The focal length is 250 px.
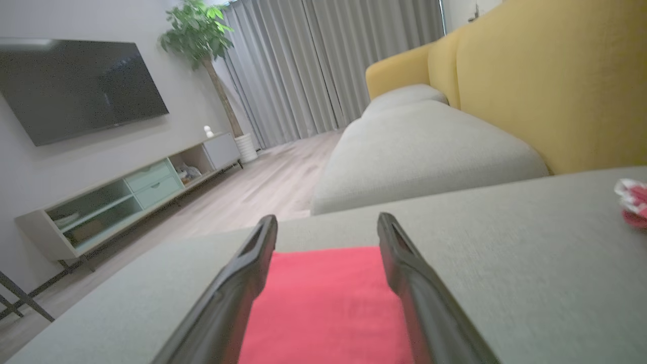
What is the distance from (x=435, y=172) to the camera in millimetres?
560

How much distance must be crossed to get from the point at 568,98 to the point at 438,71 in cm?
155.1

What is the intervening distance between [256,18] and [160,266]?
3.92 metres

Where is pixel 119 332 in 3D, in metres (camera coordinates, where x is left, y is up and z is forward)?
(0.273, -0.175, 0.320)

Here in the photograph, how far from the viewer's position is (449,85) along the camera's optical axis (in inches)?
57.96

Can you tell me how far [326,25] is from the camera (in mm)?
3151

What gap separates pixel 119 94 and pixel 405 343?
288.4 centimetres

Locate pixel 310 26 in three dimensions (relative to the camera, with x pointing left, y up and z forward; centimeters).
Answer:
(18.1, 229.3, 321.0)

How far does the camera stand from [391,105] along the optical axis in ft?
5.71

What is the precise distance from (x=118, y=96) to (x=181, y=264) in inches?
97.69

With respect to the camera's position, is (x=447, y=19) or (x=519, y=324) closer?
(x=519, y=324)

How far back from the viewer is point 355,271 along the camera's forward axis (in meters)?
0.23

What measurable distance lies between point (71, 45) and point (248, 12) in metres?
2.24

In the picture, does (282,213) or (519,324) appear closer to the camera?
(519,324)

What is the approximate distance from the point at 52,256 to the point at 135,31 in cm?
226.2

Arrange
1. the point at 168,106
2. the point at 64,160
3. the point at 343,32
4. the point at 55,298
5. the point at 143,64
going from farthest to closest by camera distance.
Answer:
the point at 343,32 > the point at 168,106 > the point at 143,64 > the point at 64,160 > the point at 55,298

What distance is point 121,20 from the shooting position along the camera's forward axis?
231.3 centimetres

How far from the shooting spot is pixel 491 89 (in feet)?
2.75

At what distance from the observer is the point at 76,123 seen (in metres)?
1.78

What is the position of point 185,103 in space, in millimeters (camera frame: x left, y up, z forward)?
(1621, 1148, 2877)

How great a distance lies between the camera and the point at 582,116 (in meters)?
0.42

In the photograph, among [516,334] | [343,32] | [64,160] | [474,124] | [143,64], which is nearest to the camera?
[516,334]
